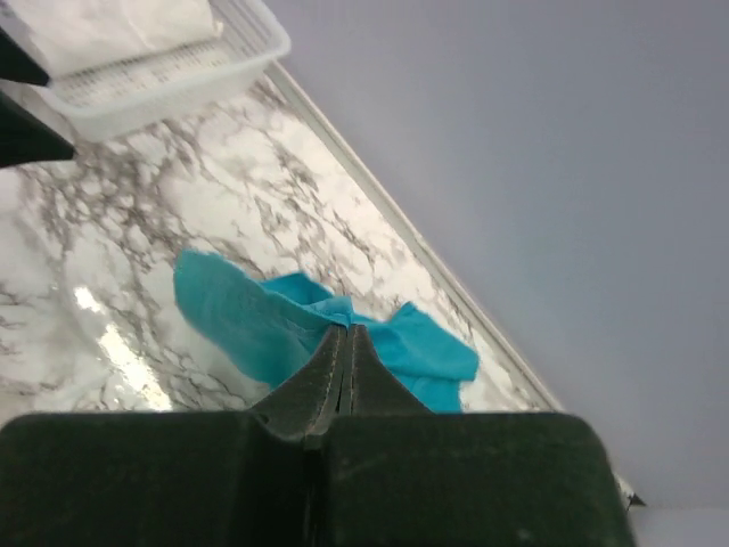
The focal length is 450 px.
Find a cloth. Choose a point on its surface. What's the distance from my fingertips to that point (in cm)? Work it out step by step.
Where the fingertips would meet: at (349, 335), depth ~ 14.9 cm
Cloth: at (76, 34), depth ~ 58.1 cm
Ahead = object depth - fingertip depth = 58.1 - 14.9 = 43.2 cm
Right of the fingertips ~ -37.6 cm
Down from the fingertips ~ -33.6 cm
Distance = sqrt(ahead**2 + right**2 + down**2) = sqrt(43.2**2 + (-37.6)**2 + (-33.6)**2) = 66.4 cm
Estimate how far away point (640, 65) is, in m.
0.427
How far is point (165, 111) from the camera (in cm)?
61.7
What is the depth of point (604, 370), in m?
0.636
